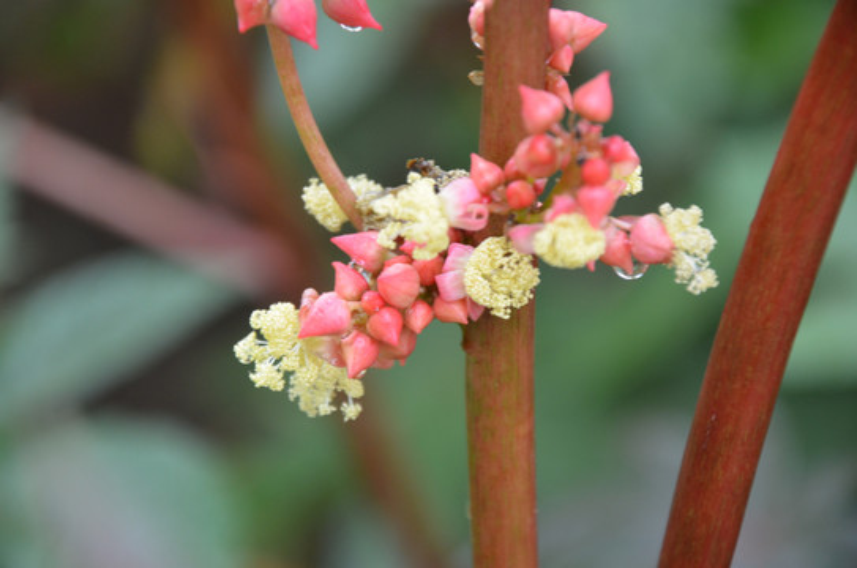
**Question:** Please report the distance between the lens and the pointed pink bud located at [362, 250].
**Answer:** roughly 254 millimeters

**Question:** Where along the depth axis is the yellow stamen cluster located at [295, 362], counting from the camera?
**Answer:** roughly 258 millimeters

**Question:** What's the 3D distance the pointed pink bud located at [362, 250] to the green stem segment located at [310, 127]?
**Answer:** roughly 24 millimeters

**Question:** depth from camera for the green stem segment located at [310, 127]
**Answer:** roughly 251 millimeters

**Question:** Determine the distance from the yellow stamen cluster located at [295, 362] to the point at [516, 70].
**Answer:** roughly 68 millimeters

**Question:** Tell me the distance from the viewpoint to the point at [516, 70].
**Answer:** roughly 238 millimeters

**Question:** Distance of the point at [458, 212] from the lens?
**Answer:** roughly 241 millimeters

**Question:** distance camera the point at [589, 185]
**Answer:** roughly 233 millimeters

